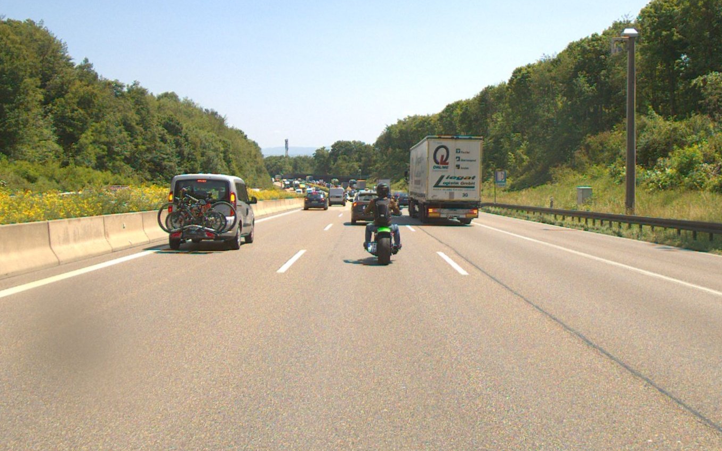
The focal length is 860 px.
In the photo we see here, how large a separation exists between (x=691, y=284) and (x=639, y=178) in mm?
33587

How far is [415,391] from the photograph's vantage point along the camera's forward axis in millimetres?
6661

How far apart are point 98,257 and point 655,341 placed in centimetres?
1339

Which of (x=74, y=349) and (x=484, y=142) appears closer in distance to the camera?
(x=74, y=349)

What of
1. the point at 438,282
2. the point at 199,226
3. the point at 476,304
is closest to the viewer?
the point at 476,304

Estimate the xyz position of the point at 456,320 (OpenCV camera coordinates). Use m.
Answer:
(1.14, 1.08, 10.29)

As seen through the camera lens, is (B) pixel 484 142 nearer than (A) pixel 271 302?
No

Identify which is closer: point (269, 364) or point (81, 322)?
point (269, 364)

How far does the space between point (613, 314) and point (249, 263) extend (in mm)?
9142

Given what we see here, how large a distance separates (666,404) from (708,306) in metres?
6.05

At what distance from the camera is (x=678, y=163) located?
136ft

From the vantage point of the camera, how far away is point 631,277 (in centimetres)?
1578

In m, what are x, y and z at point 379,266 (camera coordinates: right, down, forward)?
(0.37, 0.79, 17.33)

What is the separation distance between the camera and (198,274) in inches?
614

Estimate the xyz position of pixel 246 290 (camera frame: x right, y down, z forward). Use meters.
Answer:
(-1.73, 0.94, 13.11)

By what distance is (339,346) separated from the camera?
8463 millimetres

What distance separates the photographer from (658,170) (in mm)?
44646

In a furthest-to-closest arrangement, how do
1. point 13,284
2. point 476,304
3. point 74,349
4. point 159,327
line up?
point 13,284, point 476,304, point 159,327, point 74,349

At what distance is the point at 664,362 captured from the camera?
785 cm

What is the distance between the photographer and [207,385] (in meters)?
6.85

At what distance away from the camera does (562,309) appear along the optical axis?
1120 cm

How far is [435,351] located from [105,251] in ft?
43.4

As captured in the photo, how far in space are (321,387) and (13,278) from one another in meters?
9.52
